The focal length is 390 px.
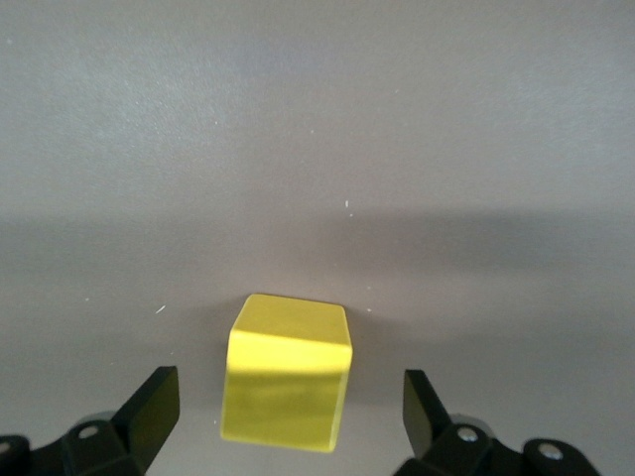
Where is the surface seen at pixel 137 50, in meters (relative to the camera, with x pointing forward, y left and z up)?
(0.178, 0.085, 0.089)

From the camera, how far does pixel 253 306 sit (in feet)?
0.60

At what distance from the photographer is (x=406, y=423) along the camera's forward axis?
0.467ft

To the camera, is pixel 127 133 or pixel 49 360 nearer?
pixel 127 133

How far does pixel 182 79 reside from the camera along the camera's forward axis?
18.0cm

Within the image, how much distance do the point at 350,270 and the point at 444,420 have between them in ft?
0.31

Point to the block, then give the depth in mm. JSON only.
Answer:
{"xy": [288, 373], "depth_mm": 156}

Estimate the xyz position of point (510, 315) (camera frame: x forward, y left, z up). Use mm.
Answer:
(199, -99, -40)

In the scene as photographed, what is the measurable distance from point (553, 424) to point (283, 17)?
0.25 m

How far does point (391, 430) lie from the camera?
21.4 cm

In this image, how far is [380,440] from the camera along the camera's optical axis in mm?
215

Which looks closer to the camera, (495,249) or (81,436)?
(81,436)

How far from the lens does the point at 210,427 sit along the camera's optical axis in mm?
215

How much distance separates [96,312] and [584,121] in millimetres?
263

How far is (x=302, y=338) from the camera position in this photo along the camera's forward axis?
15.8 centimetres

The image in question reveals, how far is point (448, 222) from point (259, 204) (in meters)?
0.09

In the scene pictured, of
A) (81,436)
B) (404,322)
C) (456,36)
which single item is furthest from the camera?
(404,322)

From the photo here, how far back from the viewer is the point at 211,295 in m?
0.20
